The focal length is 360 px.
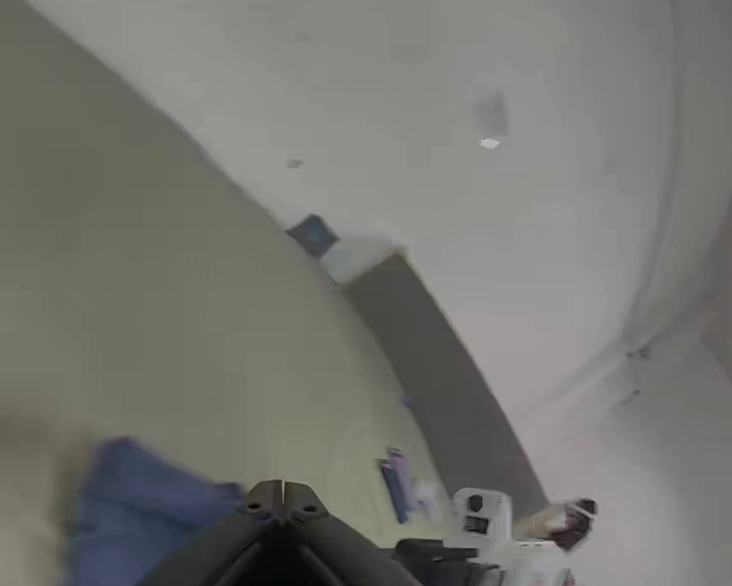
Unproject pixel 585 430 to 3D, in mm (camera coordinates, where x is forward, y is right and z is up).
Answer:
(4484, 3253, -1813)

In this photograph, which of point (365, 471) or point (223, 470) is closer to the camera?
point (223, 470)

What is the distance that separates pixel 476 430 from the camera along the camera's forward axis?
42.26 inches

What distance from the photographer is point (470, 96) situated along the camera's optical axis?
1.299 metres

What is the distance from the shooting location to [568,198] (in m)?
1.965

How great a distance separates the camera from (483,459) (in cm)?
101.2

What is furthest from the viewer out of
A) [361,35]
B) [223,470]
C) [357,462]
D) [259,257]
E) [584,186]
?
[584,186]

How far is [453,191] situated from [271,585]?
1678 millimetres

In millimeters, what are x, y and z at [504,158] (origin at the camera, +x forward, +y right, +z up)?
(1580, 658, 623)

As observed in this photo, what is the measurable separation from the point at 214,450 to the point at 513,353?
3.185 m

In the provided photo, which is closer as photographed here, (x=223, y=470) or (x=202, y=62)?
(x=223, y=470)

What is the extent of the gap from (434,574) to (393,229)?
1491 millimetres

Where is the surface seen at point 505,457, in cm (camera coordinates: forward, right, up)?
(99.4, 44.2, -47.8)

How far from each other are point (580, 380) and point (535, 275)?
3200mm

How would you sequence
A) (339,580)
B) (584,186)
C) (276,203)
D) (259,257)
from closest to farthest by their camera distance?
(339,580) → (259,257) → (276,203) → (584,186)

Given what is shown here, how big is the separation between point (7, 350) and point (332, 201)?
128.9 centimetres

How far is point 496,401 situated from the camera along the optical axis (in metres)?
1.108

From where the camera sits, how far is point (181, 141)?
0.889 m

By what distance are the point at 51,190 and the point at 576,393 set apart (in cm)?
574.9

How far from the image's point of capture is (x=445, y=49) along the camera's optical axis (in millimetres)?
1124

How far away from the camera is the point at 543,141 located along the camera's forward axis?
1595mm

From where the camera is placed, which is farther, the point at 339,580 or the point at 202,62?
the point at 202,62

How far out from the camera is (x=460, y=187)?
1.600 metres
